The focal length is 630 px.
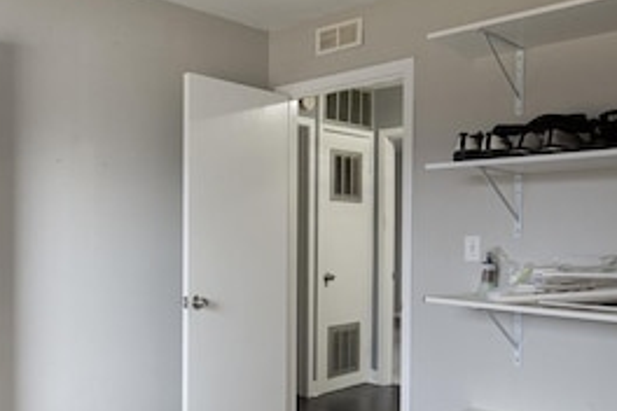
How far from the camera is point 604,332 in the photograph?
2732mm

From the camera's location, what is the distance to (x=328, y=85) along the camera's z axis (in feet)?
12.0

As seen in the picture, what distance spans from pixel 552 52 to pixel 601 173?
56 cm

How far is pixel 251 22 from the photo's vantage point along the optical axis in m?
3.76

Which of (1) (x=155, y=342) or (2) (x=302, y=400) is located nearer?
(1) (x=155, y=342)

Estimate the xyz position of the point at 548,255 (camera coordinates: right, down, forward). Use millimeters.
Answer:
(960, 222, 2877)

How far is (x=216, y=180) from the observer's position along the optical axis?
329 centimetres

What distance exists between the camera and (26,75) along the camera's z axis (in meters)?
2.70

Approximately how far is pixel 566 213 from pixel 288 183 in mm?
1516

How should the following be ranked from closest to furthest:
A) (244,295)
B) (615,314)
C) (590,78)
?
1. (615,314)
2. (590,78)
3. (244,295)

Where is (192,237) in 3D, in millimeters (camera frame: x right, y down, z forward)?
(-611, 163, 3133)

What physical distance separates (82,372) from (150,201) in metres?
0.94

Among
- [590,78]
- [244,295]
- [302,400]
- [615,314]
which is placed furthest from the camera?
[302,400]

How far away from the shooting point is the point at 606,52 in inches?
111

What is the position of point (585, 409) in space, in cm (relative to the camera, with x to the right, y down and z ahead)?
(108, 84, 276)

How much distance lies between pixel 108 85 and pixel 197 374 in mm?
1540

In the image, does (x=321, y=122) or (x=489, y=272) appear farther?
(x=321, y=122)

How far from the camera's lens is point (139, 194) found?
124 inches

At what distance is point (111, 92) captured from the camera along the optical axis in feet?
9.97

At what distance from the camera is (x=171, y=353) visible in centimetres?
328

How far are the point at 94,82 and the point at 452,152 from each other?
175 cm

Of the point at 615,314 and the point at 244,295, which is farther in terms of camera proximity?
the point at 244,295

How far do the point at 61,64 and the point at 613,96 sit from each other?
2340mm
